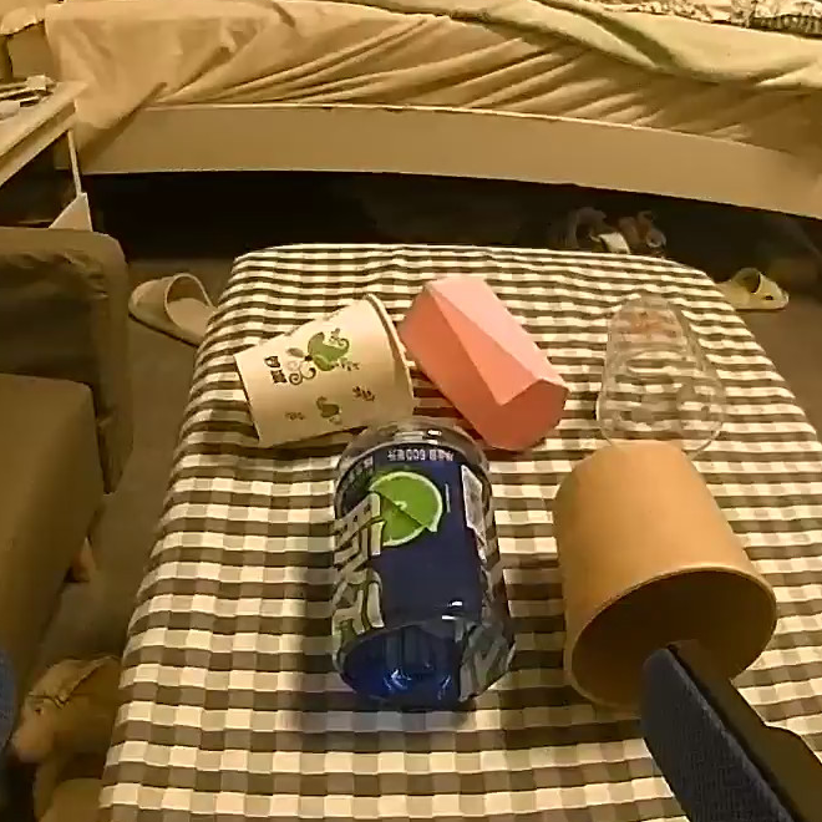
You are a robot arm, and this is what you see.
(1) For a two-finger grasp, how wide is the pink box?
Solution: 5.6cm
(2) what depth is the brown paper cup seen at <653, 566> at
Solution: 24.2cm
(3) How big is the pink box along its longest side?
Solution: 10.5cm
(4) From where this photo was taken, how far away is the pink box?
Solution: 40.6cm
